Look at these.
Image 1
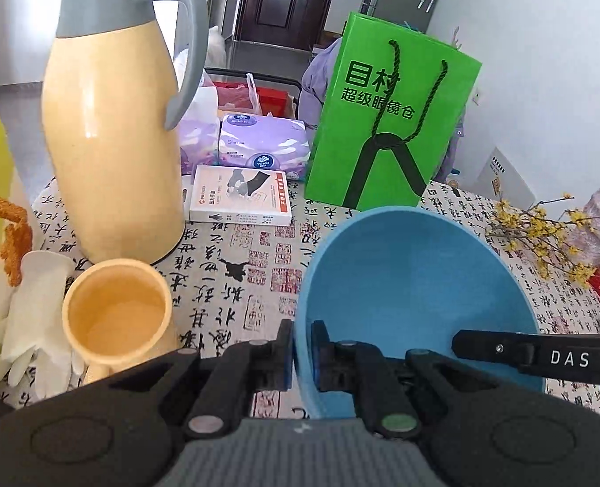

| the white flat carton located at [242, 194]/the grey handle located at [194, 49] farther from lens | the white flat carton |
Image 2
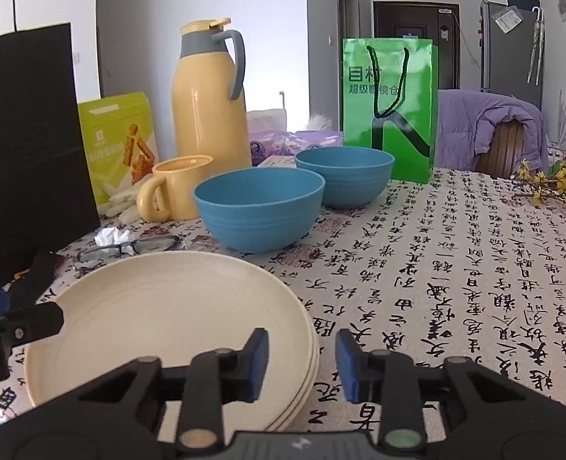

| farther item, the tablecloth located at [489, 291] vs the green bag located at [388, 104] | the green bag |
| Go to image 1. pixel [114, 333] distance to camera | 26 cm |
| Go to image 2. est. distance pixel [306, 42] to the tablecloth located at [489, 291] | 281 cm |
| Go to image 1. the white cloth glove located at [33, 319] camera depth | 23 cm |
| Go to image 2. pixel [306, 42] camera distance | 259 cm |
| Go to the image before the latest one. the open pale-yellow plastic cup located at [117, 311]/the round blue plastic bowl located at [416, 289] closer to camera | the round blue plastic bowl |
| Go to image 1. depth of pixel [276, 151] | 46 cm |
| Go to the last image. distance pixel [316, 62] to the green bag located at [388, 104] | 256 cm |
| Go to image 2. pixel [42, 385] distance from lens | 15 cm |
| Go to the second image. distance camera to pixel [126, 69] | 352 cm |
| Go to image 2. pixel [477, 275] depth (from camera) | 32 cm |
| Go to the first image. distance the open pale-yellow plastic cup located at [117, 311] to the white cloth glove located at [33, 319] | 9 cm |
